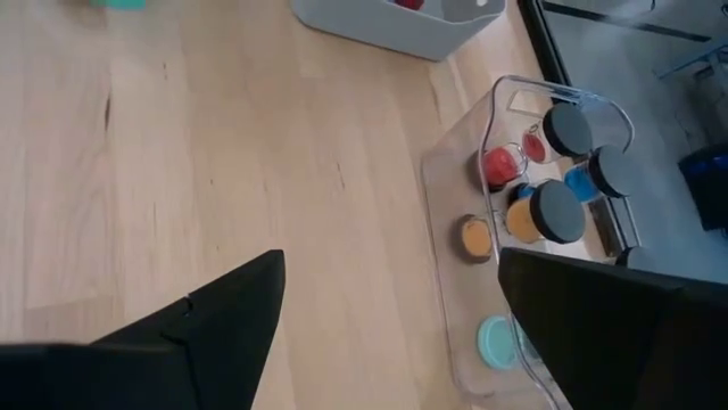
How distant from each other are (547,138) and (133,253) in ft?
1.017

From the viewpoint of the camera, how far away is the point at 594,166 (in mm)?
301

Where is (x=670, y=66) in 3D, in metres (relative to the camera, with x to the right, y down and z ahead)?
(2.168, -0.963, 2.578)

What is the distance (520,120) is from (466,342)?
0.683 feet

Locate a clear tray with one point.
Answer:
(453, 273)

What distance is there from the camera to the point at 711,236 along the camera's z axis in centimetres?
217.6

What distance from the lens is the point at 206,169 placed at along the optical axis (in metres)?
0.268

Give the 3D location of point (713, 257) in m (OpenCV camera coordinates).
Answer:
(2.033, 0.315, 2.122)

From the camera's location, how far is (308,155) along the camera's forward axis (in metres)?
0.305

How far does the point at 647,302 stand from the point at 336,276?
0.778 ft

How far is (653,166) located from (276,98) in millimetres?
2561

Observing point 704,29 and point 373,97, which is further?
point 704,29

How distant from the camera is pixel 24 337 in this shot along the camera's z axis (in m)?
0.201

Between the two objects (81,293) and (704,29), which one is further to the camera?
(704,29)

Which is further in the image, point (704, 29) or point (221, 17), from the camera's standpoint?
point (704, 29)

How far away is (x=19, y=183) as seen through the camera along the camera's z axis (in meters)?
0.219

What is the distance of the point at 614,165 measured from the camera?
1.001 ft

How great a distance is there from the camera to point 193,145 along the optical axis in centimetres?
26.9
